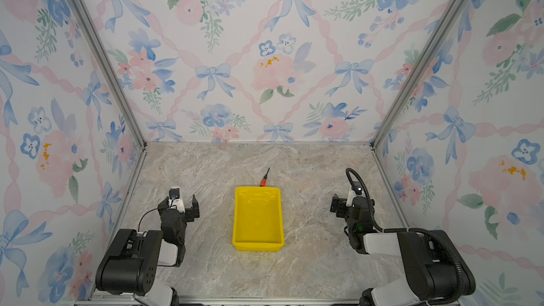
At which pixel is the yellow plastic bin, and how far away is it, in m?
(258, 223), 0.955 m
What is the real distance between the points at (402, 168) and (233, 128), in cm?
77.8
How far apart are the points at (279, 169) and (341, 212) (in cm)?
34.4
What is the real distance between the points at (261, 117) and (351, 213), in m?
0.60
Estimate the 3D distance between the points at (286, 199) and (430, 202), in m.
0.53
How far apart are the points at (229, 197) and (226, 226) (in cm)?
13.4
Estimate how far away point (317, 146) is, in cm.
121.9
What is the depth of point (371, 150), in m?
1.23
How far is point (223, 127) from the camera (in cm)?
118.8
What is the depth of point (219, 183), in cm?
107.7
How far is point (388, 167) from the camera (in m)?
1.17
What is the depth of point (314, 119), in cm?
115.5
